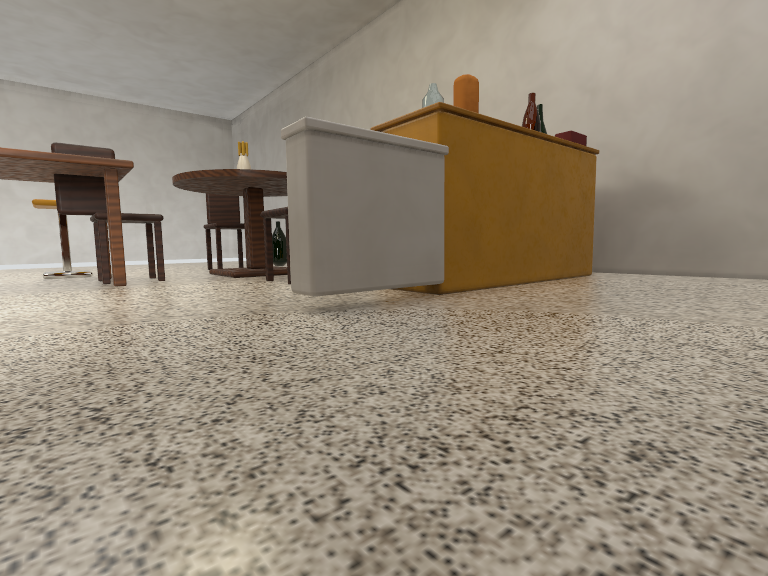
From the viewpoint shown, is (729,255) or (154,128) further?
(154,128)

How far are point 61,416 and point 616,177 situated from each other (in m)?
3.493

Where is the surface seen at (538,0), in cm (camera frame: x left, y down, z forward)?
(-130.5, -242.8, 344.6)

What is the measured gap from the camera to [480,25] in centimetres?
390.5

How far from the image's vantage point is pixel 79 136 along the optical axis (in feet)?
24.328

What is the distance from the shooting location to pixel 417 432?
53.0 cm

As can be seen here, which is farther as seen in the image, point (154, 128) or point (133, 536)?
point (154, 128)

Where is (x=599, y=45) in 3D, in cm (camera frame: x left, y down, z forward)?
(-163.9, -184.5, 310.5)

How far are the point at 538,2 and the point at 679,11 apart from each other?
1.144m

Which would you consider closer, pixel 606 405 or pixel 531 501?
pixel 531 501

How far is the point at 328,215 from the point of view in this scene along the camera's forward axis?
1468 mm

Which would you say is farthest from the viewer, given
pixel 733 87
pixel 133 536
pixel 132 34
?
pixel 132 34

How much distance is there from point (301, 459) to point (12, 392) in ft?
1.942

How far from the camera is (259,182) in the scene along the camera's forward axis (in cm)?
323.7

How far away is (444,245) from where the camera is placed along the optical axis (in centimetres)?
192.3

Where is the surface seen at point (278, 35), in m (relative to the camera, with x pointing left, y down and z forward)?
(1.411, -3.378, 5.459)

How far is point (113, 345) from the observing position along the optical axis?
3.383ft

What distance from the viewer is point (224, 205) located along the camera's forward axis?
450.7 centimetres

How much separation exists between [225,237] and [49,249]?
3096mm

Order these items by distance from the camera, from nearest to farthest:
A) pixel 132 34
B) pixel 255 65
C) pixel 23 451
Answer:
pixel 23 451 → pixel 132 34 → pixel 255 65

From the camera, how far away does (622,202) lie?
306.5cm

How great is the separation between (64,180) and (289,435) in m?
3.161

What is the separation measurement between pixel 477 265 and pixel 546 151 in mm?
912
